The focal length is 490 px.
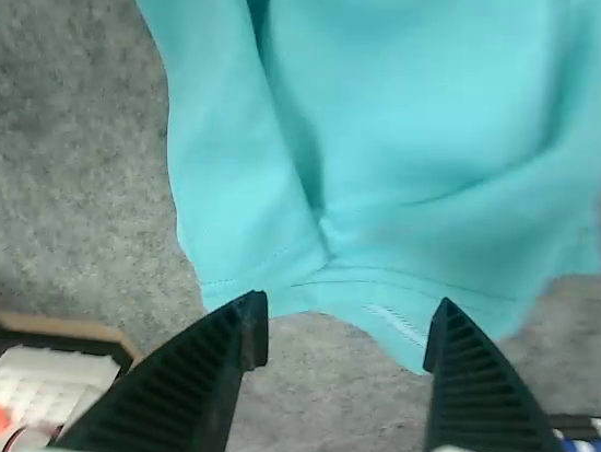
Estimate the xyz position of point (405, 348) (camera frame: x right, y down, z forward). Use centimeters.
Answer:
(4.9, 5.7, 22.8)

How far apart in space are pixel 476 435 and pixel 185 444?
4.9 centimetres

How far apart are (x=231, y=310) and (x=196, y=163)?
88 mm

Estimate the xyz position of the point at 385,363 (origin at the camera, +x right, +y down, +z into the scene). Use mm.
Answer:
(41, 67, 239)

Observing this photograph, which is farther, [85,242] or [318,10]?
[85,242]

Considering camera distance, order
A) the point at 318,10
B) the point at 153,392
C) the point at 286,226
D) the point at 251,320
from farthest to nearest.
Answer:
the point at 286,226 > the point at 318,10 > the point at 251,320 > the point at 153,392

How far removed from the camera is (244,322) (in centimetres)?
11.8

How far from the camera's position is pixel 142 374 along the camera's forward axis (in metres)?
0.096

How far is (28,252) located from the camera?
22.2cm

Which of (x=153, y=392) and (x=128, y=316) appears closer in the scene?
(x=153, y=392)

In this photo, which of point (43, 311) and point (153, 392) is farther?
point (43, 311)

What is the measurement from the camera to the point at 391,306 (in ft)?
0.718

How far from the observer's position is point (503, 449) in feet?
0.256

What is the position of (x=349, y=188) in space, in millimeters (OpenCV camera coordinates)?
(19, -15, 194)

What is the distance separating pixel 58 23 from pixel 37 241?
95 mm

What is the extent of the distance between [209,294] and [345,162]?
88 millimetres

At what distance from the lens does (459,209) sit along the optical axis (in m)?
0.195

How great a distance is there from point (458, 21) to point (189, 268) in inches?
5.71

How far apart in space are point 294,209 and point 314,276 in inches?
1.39

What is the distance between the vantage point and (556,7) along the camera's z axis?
160 millimetres

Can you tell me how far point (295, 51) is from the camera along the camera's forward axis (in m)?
0.169

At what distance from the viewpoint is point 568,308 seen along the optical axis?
0.705ft

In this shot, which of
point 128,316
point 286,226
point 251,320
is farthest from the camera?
point 128,316
